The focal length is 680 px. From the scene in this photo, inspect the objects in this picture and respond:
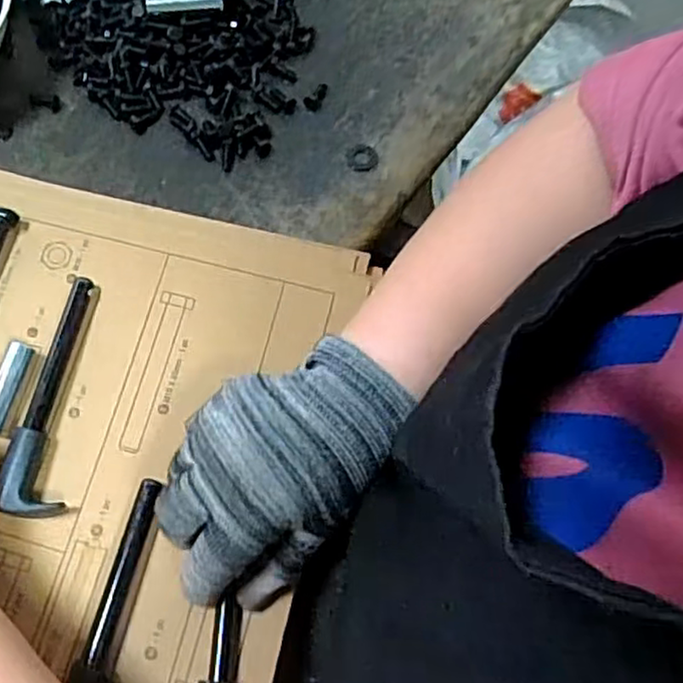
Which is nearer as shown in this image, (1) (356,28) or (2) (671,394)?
(2) (671,394)

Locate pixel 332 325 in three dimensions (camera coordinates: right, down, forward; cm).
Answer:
(-0.8, -0.8, 37.4)

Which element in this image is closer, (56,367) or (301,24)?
(56,367)

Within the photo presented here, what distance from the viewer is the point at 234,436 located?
287 mm

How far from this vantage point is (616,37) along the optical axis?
1054 millimetres

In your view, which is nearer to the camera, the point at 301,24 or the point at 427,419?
the point at 427,419

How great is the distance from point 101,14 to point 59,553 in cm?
36.6

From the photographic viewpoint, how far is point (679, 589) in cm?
17.1

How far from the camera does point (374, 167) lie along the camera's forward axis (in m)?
0.45

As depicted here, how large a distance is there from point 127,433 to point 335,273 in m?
0.14

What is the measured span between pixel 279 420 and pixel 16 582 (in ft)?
0.51

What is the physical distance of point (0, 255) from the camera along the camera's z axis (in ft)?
1.18

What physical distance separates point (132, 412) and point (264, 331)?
8.3cm

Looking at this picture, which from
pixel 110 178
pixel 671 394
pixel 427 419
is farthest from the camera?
pixel 110 178

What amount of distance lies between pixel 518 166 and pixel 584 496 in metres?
0.19

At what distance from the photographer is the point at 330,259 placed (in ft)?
1.27

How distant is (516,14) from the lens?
512 mm

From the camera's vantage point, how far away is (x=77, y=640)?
29.4 cm

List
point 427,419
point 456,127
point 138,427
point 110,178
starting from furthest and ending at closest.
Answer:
1. point 456,127
2. point 110,178
3. point 138,427
4. point 427,419

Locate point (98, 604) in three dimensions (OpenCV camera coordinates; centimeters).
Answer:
(-11.7, 12.6, 30.4)

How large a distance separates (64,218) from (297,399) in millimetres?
186

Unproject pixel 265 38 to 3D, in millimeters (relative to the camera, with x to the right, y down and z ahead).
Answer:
(-55, -204, 464)

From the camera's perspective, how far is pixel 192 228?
1.256 feet
